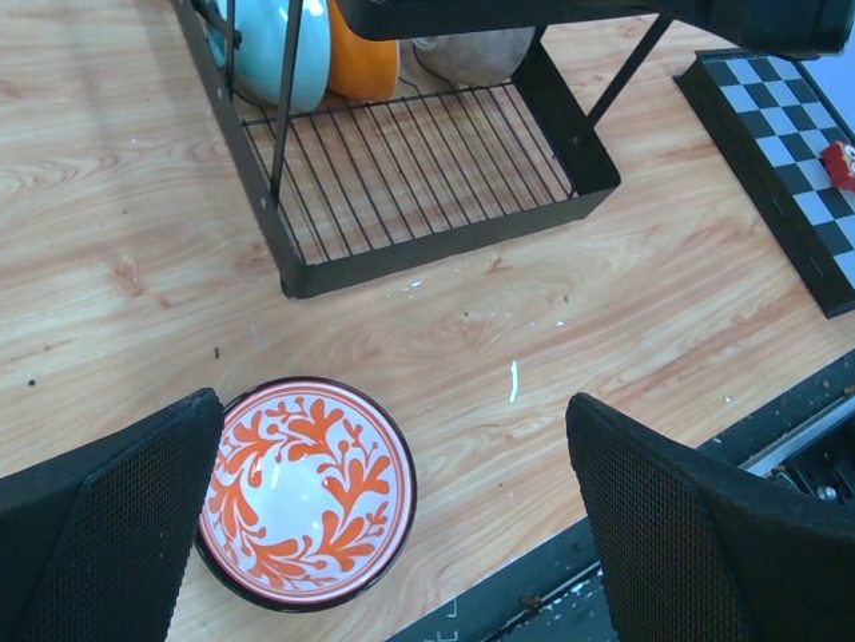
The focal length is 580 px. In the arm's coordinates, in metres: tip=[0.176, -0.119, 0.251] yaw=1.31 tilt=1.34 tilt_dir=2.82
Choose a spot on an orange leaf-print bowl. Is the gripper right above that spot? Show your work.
Orange leaf-print bowl: at (307, 511)
Going straight down, the gripper lands at: (299, 517)
Offset right in the picture ≈ 0.004 m
Offset up in the picture ≈ 0.003 m
Picture right, in the arm's axes = (cos(yaw), sin(yaw)) = (cos(1.31), sin(1.31)) = (0.258, 0.966)
Picture up, in the arm's axes = (-sin(yaw), cos(yaw)) = (-0.966, 0.258)
Move = offset right * picture right + offset up * picture up = 0.004 * (0.258, 0.966) + 0.003 * (-0.966, 0.258) = (-0.002, 0.005) m
Goal = tip + move = (0.176, -0.119) + (-0.002, 0.005) = (0.174, -0.114) m
Length of the move = sqrt((-0.002)^2 + 0.005^2) = 0.005 m
Lined up (within 0.02 m)? 0.005 < 0.02, so yes
